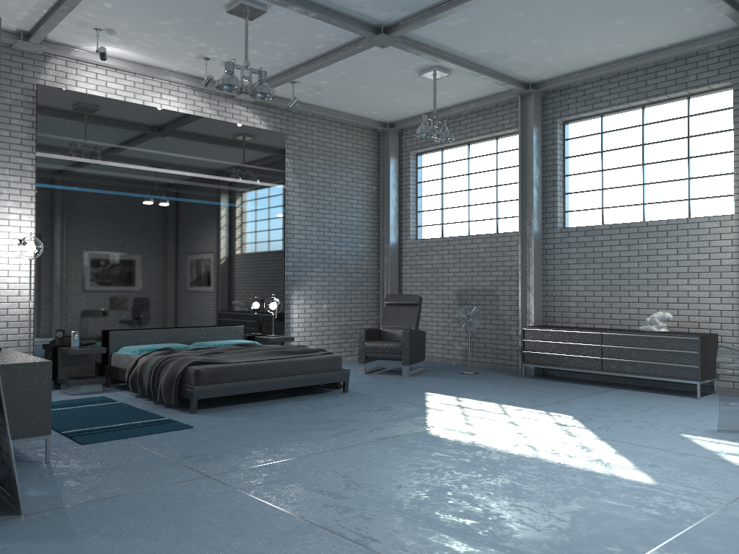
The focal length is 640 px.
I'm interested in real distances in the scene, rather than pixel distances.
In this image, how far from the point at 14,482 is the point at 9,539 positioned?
1.42 ft

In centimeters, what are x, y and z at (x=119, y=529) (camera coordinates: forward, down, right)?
(310, 122, -121)

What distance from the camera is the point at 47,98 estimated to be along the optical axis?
24.1 ft

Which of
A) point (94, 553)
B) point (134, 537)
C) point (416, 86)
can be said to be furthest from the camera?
point (416, 86)

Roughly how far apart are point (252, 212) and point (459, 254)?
3248 mm

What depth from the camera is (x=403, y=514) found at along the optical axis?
3.31 m

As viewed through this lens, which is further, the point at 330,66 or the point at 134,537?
the point at 330,66

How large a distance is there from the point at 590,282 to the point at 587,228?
713 millimetres

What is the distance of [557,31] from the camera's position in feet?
23.0

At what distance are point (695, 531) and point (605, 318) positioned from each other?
5351 mm

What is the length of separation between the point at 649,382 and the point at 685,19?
4.12 m

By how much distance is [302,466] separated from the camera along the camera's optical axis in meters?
4.21

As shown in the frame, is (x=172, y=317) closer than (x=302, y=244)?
Yes

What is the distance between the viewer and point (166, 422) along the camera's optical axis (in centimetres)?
553

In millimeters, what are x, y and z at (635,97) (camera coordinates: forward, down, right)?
(7949, -2227, 3303)

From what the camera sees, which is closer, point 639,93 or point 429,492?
point 429,492

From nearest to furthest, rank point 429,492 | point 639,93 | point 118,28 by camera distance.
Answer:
point 429,492, point 118,28, point 639,93

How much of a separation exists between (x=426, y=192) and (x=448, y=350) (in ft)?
8.88

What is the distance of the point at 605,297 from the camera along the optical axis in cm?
820

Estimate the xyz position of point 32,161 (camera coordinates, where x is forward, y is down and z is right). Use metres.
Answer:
(7.36, -1.32, -3.88)

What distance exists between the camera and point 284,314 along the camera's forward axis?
374 inches

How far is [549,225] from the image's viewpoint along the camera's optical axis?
28.9ft

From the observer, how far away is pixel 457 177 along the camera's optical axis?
1030 centimetres
